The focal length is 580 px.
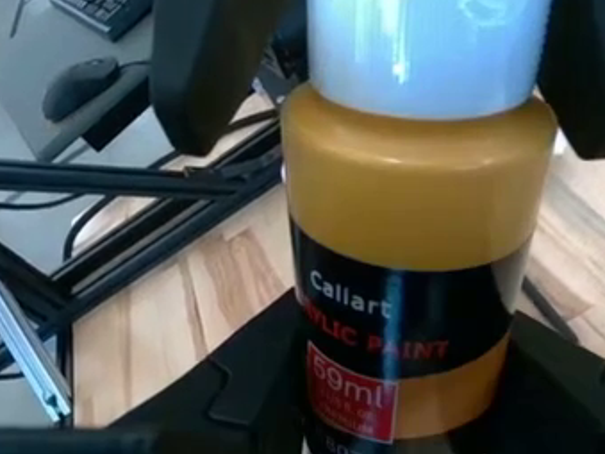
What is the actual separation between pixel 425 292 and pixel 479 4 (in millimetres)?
32

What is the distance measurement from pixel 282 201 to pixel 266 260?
0.07 meters

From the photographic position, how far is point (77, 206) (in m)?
0.72

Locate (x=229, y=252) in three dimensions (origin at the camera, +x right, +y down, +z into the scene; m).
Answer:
(-0.068, 0.024, 0.556)

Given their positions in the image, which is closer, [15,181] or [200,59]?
[200,59]

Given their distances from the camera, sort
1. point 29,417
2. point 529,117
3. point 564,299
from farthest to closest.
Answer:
point 29,417 → point 564,299 → point 529,117

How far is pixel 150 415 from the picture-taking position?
0.203 ft

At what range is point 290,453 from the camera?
0.08 m

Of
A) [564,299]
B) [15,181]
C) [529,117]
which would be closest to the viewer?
[529,117]

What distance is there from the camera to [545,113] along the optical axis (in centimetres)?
6.6

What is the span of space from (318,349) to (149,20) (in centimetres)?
87.3

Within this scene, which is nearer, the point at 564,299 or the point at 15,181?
the point at 564,299

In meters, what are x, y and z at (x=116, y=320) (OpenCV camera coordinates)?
(-0.181, 0.091, 0.580)

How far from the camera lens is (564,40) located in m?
0.06

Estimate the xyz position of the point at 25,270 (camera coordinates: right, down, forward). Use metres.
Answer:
(-0.265, 0.042, 0.572)

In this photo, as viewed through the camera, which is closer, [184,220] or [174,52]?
[174,52]

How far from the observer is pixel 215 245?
57.4cm

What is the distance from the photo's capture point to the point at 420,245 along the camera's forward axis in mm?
65

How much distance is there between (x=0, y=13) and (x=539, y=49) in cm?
546.1

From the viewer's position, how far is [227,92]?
7.5 cm

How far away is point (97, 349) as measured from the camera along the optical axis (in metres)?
0.57

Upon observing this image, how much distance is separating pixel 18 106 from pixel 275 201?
0.55 m
